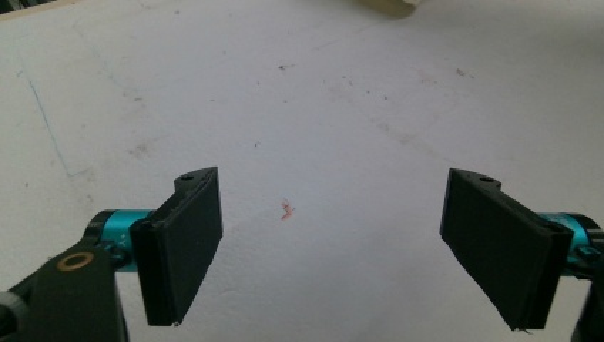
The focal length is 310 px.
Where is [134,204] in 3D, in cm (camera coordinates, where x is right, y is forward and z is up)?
(-9.6, 17.6, -1.9)

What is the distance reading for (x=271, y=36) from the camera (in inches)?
11.46

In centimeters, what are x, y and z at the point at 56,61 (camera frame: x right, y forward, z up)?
(-21.5, 26.8, 9.5)

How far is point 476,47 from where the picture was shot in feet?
0.910

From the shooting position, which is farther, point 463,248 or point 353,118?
point 353,118

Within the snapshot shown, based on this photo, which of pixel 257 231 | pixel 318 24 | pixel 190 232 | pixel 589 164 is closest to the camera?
pixel 190 232

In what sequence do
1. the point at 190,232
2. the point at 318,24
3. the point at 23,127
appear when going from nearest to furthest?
the point at 190,232 < the point at 23,127 < the point at 318,24

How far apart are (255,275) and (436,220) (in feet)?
0.330

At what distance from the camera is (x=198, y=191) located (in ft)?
0.281

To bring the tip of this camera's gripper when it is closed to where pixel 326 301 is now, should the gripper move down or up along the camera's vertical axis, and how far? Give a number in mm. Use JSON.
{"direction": "down", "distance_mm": 53}

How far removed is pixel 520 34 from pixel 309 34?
0.658ft

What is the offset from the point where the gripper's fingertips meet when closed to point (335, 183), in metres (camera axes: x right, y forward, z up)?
(0.010, 0.071, 0.000)

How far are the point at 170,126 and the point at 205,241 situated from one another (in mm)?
152

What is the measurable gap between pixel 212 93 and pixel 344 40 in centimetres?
13.2

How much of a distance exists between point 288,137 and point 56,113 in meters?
0.174

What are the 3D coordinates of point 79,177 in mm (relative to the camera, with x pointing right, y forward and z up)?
(-137, 189, -4)

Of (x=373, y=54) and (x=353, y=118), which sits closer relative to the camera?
(x=353, y=118)

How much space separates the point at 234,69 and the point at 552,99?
24.9 cm

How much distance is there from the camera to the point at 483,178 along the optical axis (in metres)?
0.092

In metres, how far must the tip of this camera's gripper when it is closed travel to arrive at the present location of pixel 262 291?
0.065

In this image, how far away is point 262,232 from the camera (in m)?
0.164

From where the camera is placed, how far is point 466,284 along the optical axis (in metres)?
0.147

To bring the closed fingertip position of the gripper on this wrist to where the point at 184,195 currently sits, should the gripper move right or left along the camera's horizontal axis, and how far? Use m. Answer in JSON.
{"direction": "left", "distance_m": 0.041}

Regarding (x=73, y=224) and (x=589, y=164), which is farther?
(x=589, y=164)

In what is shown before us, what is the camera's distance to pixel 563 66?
0.259 meters

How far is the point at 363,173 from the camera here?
189mm

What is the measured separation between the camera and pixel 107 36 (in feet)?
0.967
